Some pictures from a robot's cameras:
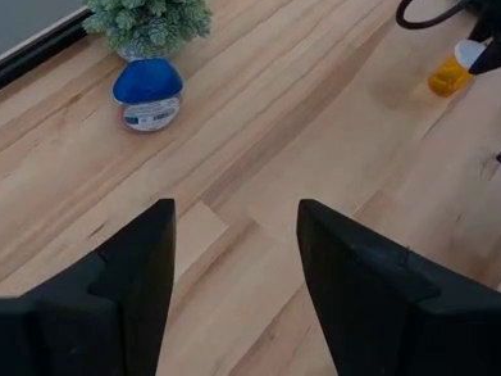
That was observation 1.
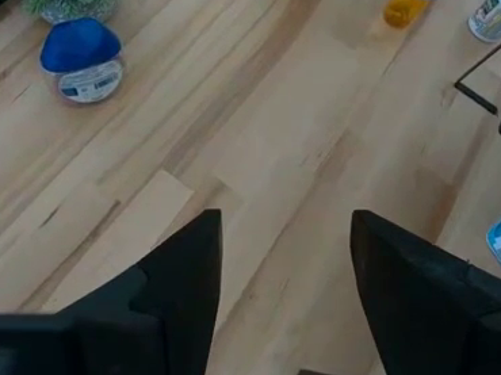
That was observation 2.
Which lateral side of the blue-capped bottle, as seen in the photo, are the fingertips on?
Right
